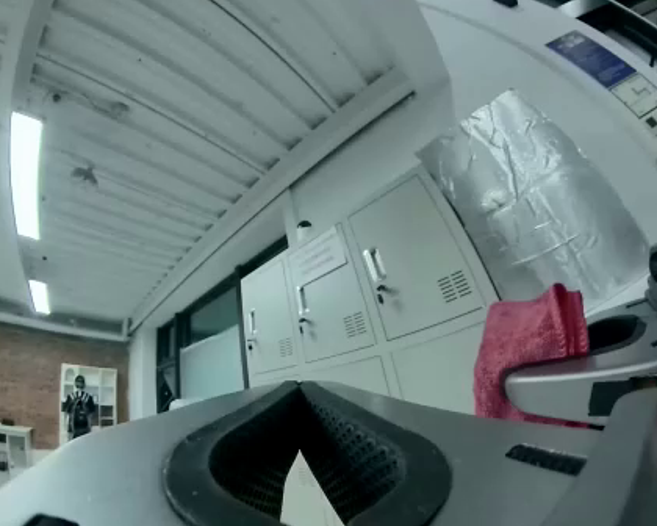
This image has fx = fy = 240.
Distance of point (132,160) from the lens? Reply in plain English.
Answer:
Somewhere near 128.3 cm.
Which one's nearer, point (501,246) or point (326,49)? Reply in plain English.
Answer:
That's point (501,246).
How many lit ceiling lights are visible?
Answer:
Two lights
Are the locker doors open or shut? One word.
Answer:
Shut
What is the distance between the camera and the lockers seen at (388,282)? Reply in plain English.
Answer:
Roughly 66.1 cm from the viewpoint.
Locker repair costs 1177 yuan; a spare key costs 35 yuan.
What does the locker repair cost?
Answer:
1177 yuan
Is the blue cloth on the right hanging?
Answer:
The cloth is pinkish-red, not blue.
